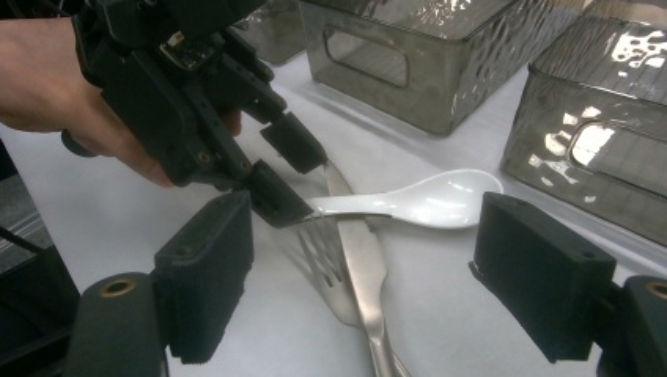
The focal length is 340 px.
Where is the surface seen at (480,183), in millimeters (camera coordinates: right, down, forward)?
(89, -3, 206)

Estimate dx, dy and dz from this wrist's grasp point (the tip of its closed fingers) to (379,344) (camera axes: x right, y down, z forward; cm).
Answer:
(1.3, 6.5, 4.4)

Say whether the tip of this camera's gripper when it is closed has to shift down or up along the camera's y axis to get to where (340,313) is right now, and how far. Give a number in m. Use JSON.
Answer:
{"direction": "down", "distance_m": 0.059}

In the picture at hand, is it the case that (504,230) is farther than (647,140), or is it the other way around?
(647,140)

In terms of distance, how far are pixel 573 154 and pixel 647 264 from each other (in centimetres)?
6.8

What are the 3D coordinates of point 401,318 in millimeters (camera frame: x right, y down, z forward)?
(35, 67, 176)

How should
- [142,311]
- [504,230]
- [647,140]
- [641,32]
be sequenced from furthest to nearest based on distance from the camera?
[641,32], [647,140], [504,230], [142,311]

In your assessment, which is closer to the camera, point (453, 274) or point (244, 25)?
point (453, 274)

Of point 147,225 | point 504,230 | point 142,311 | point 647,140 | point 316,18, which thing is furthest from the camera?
point 316,18

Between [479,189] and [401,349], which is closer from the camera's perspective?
[401,349]

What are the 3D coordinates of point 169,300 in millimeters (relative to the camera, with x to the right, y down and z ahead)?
(-32, 22, 66)

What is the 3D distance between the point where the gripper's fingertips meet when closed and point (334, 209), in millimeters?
87

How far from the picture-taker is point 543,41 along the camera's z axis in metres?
0.310

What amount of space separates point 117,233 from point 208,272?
8.11 inches

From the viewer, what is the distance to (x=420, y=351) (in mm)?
164

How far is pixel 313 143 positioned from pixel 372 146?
56mm

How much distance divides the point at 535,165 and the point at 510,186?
0.073 feet

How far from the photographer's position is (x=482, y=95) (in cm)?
26.6

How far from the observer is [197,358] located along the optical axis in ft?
0.231

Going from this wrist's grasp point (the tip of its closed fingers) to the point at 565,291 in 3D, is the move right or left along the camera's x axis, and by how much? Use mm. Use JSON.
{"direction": "right", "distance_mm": 38}

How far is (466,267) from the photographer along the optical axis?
0.189 meters

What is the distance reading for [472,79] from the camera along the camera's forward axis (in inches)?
9.35

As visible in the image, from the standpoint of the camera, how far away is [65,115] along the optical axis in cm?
15.7

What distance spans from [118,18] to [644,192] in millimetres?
252

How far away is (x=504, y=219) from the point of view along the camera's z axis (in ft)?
0.280

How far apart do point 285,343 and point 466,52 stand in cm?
19.8

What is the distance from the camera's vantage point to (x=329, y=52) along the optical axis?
289mm
